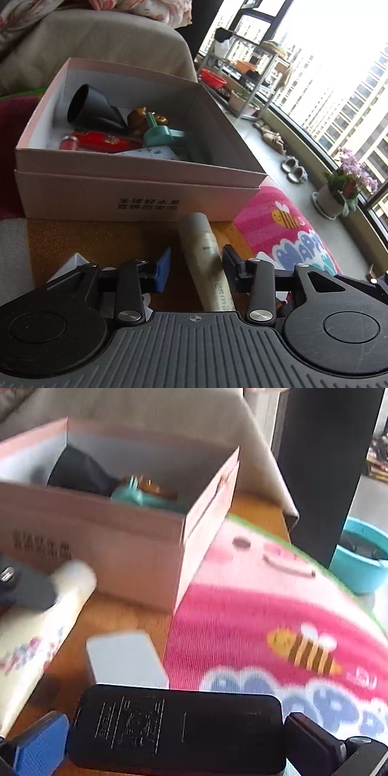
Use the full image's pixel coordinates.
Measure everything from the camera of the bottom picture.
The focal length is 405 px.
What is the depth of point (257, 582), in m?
0.30
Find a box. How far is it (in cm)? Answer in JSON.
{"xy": [104, 517], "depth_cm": 23.3}
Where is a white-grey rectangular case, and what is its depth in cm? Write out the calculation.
Pixel: (126, 663)
Opposite edges: (87, 659), (160, 659)
Size in the image = 160 − 87 = 73 px
Real size ≈ 3.6 cm
Depth = focal length × real size / size in the image = 405 × 3.6 / 73 = 20.0 cm
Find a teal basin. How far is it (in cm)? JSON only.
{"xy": [368, 565], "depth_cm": 119.8}
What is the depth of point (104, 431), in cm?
38.9
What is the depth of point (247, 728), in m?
0.13
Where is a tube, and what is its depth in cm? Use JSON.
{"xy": [12, 657], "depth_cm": 17.9}
